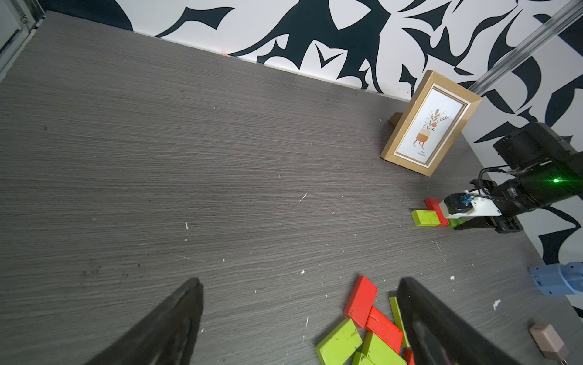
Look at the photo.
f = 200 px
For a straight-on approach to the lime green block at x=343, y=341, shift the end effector 6 cm right and 22 cm down.
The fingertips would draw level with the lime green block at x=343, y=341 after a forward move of 8 cm.
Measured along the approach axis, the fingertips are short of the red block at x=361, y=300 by 13 cm.
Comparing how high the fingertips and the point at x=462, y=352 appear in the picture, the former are higher.
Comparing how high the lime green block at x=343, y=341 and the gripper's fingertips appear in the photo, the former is lower.
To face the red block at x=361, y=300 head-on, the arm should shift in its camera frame down.
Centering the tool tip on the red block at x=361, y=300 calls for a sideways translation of 10 cm right.
